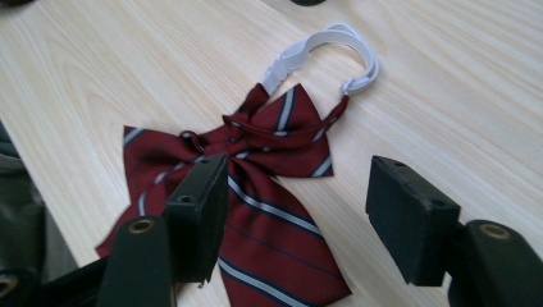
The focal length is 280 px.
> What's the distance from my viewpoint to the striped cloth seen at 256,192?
I'd say 6.3 inches.
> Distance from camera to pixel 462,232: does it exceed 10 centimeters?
No
